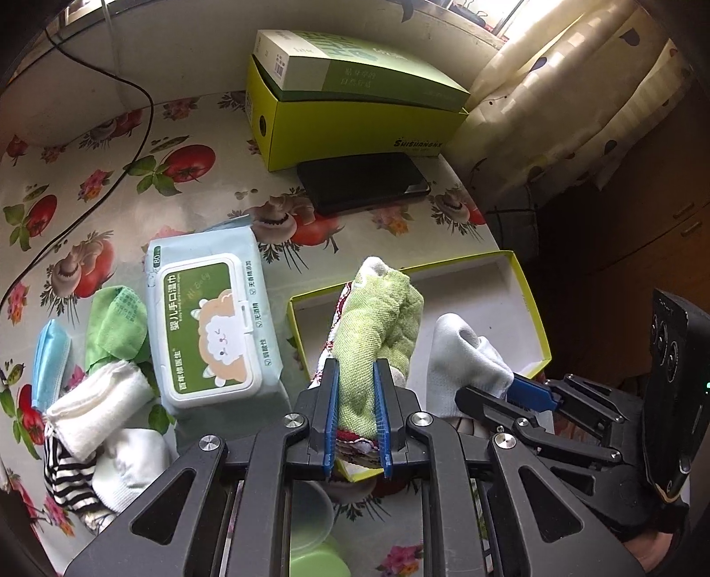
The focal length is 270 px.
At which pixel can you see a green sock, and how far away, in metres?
(377,328), 0.133 metres

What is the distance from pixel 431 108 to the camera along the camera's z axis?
26.9 cm

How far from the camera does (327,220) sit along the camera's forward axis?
0.916 feet

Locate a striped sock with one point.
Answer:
[67, 480]

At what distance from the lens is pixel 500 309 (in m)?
0.307

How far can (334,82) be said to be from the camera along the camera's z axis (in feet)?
0.636

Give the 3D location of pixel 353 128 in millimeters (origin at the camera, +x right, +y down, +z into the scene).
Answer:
(1, -191, 265)

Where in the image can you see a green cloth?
(114, 328)

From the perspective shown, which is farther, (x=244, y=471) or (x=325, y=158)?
(x=325, y=158)

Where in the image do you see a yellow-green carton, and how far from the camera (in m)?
[355, 120], 0.254 m

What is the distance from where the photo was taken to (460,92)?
25.2 centimetres

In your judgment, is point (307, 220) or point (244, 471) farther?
point (307, 220)

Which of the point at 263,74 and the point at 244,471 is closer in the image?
the point at 244,471

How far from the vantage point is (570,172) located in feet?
1.770

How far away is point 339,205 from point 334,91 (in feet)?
0.405

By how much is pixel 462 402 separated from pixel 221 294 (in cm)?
16.5

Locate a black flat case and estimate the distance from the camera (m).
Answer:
(362, 181), 0.301 m

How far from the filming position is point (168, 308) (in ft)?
0.478

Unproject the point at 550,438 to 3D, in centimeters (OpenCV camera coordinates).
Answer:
(9.9, 7.1, 9.7)

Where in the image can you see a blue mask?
[51, 359]

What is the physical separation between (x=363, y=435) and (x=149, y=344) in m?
0.188

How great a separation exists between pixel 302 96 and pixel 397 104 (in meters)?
0.114

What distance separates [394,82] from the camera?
215 mm
